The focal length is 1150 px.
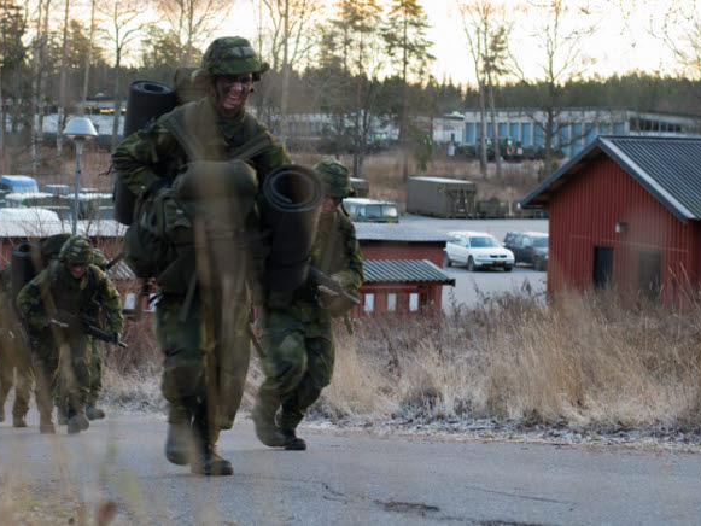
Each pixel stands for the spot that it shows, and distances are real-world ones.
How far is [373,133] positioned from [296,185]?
204 ft

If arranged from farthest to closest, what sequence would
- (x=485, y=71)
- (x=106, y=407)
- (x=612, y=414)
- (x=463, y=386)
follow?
1. (x=485, y=71)
2. (x=106, y=407)
3. (x=463, y=386)
4. (x=612, y=414)

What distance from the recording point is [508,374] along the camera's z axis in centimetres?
870

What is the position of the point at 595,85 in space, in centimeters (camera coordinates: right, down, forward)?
(1197, -872, 5753)

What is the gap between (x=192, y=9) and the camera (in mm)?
24174

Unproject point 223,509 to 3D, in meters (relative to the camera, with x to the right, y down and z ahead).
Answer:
(-0.48, 0.94, 4.35)

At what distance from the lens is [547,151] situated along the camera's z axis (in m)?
67.5

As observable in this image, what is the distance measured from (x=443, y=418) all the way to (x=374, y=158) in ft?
200

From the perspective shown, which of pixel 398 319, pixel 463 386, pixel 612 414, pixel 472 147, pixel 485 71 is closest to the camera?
pixel 612 414

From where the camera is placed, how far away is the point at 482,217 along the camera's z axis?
200 ft

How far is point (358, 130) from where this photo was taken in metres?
65.1

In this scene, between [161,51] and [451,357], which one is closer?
[451,357]

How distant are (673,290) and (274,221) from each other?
67.4 ft

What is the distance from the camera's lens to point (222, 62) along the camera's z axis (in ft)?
16.8

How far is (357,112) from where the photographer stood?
63.9 meters

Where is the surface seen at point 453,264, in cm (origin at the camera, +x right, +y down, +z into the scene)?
(389, 7, 4433)

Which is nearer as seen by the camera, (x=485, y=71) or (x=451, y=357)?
(x=451, y=357)

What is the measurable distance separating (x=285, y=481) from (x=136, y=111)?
6.54 ft

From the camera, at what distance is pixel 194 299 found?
5195 millimetres

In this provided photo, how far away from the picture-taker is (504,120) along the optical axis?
7205 cm

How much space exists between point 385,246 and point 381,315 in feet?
29.4

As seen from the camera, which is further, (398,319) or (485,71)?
(485,71)

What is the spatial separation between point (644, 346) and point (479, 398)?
2.64m
